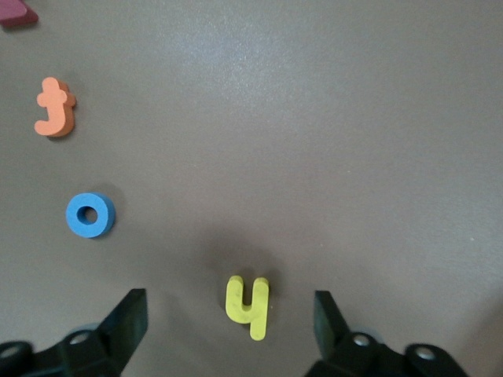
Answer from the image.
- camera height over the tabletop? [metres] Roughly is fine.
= 0.17
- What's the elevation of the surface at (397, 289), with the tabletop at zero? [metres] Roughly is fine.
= 0.00
